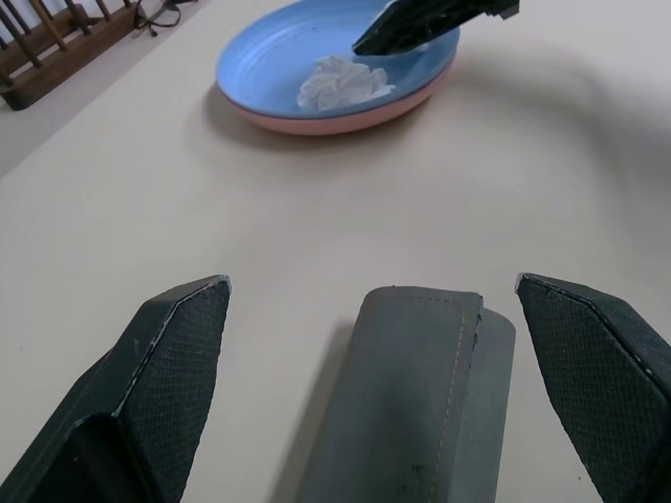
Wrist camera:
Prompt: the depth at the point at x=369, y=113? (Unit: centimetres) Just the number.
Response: 26.5

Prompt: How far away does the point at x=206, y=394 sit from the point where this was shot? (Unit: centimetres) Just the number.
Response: 8.6

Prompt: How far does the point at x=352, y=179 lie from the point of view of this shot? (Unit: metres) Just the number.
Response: 0.264

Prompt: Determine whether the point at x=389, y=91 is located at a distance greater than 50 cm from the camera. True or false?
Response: false

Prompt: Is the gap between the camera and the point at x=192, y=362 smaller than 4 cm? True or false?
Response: false

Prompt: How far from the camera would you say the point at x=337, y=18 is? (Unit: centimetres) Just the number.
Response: 39.0

